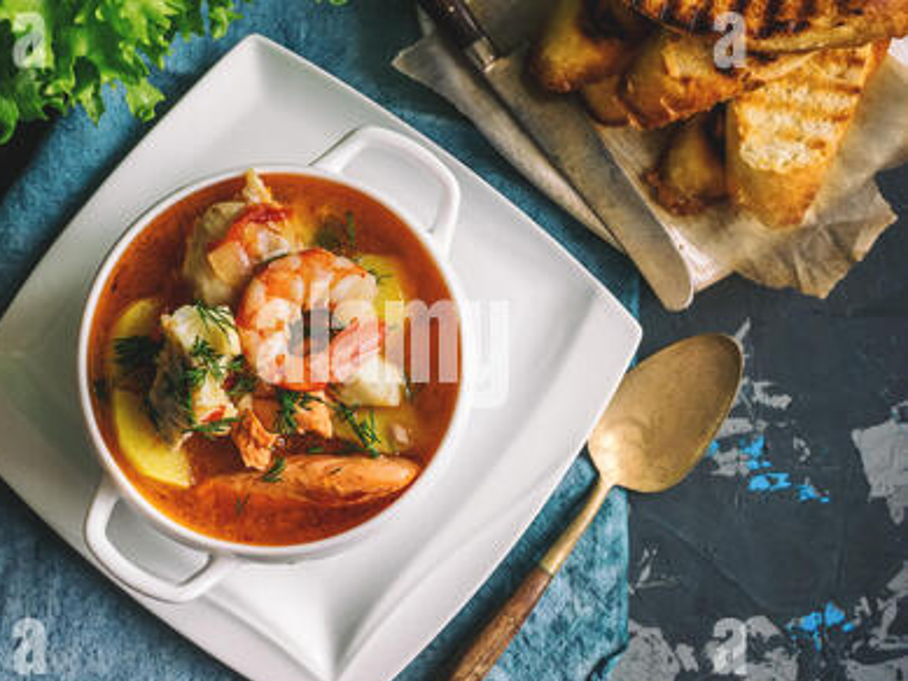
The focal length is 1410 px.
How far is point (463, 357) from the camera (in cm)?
50.6
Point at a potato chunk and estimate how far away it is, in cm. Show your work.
Pixel: (148, 444)
Edges: (113, 390), (180, 486)
Size in pixels = √((180 - 113)² + (486 - 390)²) = 117 px
Physical size ≈ 4.2 cm
Distance = focal length · physical size / size in pixels = 1410 · 4.2 / 117 = 50.6 cm
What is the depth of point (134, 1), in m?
0.51
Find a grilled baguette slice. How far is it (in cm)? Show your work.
Pixel: (689, 78)
Edges: (622, 89), (806, 59)
Size in pixels = √((806 - 622)² + (89 - 59)²) = 186 px
Physical size ≈ 7.4 cm
Distance = focal length · physical size / size in pixels = 1410 · 7.4 / 186 = 56.1 cm
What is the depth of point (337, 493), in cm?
49.8
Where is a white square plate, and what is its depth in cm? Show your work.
Pixel: (411, 549)
Edges: (52, 246), (533, 516)
Size in pixels = √((533 - 52)² + (516 - 246)²) = 552 px
Physical size ≈ 22.5 cm
Distance = focal length · physical size / size in pixels = 1410 · 22.5 / 552 = 57.5 cm
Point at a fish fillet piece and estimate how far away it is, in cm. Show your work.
Pixel: (320, 479)
Edges: (197, 488), (418, 472)
Size in pixels = √((418 - 197)² + (488 - 472)²) = 222 px
Physical size ≈ 7.8 cm
Distance = focal length · physical size / size in pixels = 1410 · 7.8 / 222 = 49.5 cm
